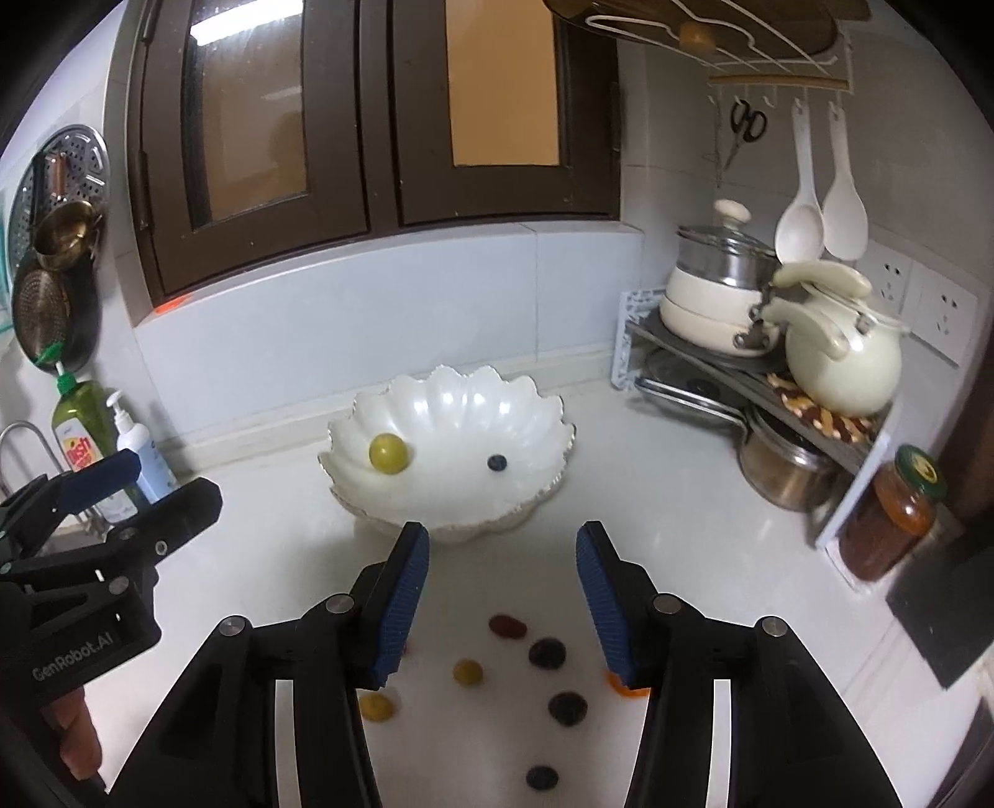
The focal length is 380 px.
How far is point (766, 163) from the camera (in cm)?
30.8
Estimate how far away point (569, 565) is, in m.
0.34
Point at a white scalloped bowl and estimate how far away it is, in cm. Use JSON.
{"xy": [534, 404], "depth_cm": 47.6}
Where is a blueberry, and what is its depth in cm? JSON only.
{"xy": [495, 462], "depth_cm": 43.7}
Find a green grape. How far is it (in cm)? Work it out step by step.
Location: (387, 455)
Endpoints: (372, 438), (404, 469)
Size in the image = sqrt((404 - 372)**2 + (469 - 438)**2) = 45 px
Physical size ~ 5.1 cm
Depth = focal length * physical size / size in the image = 380 * 5.1 / 45 = 43.1 cm
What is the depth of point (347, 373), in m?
0.49
